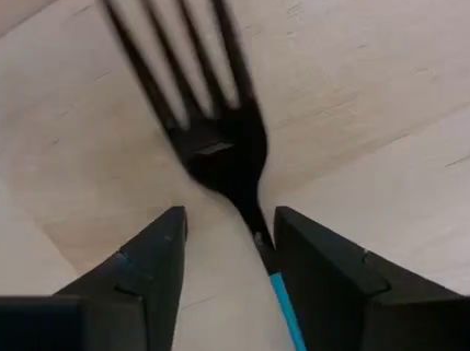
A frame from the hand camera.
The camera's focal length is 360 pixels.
Across and up/down, how far is the fork at (219, 143) from where the TCP is pointing?
0.5 cm to the left / 2.8 cm up

